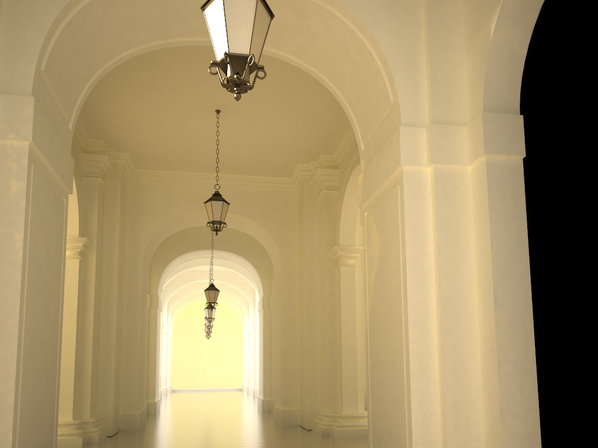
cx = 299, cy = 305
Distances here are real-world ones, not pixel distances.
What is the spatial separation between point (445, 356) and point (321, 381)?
7.41 meters

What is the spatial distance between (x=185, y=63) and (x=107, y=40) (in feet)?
9.84

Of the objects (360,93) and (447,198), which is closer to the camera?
(447,198)

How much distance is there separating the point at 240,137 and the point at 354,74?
224 inches

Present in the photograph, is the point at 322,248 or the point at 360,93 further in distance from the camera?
the point at 322,248

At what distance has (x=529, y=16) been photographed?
193 inches

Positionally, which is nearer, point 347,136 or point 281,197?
point 347,136

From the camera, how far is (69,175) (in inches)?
234

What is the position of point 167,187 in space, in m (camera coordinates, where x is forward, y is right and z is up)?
(13.39, -3.45, 3.09)

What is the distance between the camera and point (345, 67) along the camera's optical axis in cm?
619

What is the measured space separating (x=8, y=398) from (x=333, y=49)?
201 inches

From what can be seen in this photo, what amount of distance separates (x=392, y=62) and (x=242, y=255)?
13.0m

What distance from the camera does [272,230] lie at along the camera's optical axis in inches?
542

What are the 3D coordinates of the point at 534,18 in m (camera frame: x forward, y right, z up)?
(4.92, 2.27, 2.77)

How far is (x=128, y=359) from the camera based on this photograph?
41.6 feet

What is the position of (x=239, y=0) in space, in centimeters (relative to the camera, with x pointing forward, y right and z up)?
(333, -39, 199)

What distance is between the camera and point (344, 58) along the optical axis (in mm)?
6086

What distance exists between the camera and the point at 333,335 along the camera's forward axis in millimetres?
11891

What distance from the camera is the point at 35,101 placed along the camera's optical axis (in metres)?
4.72

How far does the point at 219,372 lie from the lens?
39202 millimetres

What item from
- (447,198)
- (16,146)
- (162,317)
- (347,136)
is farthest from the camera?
(162,317)

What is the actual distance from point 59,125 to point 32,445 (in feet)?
11.1

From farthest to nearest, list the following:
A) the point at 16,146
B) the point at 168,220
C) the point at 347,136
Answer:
the point at 168,220, the point at 347,136, the point at 16,146
